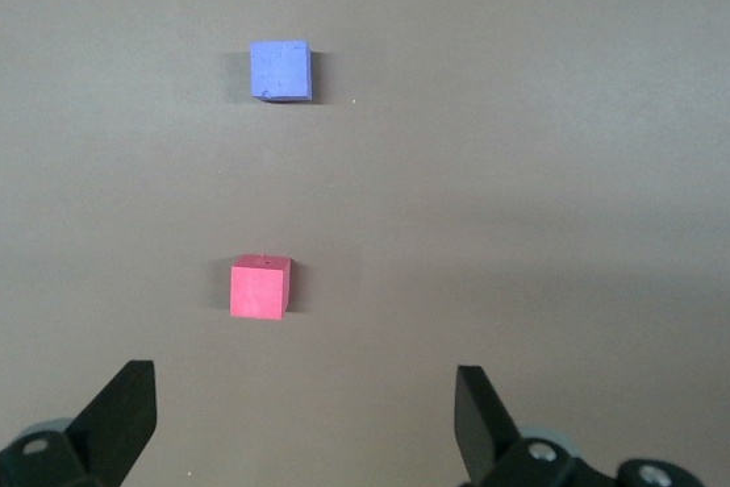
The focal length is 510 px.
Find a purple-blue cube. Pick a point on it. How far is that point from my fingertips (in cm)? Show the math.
Where the fingertips would meet: at (306, 394), depth ≈ 16.4 cm
Purple-blue cube: at (279, 61), depth ≈ 55.0 cm
Ahead = object depth - fingertip depth = 55.0 - 16.4 = 38.6 cm
Right of the fingertips ≈ -5.3 cm
Down from the fingertips ≈ -21.4 cm
Straight-line distance = √(ahead² + right² + down²) = √(38.6² + (-5.3)² + (-21.4)²) = 44.5 cm
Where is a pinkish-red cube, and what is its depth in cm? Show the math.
Position in the image: (259, 294)
Opposite edges: (230, 285), (288, 288)
Size in the image = √((288 - 230)² + (288 - 285)²) = 58 px
True size ≈ 6.6 cm
Depth = focal length · true size / size in the image = 510 · 6.6 / 58 = 58.0 cm
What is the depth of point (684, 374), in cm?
63.6
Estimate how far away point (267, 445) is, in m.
0.667
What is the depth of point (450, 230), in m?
0.625
